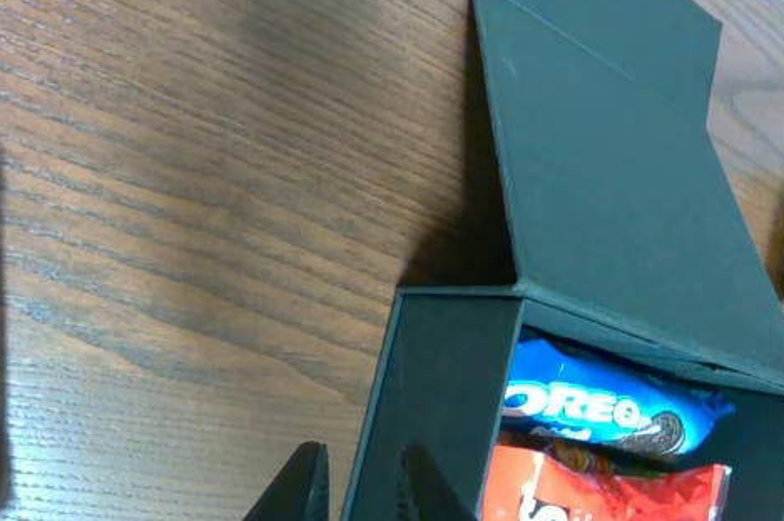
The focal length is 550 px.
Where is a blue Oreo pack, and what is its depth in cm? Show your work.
Pixel: (582, 399)
Edges: (610, 445), (626, 368)
Size in pixels = √((626 − 610)² + (445 − 368)²) = 79 px
Real size ≈ 3.8 cm
Depth = focal length × real size ÷ size in pixels = 550 × 3.8 ÷ 79 = 26.5 cm
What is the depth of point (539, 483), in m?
0.225
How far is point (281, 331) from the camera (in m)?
0.232
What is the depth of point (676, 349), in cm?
22.5
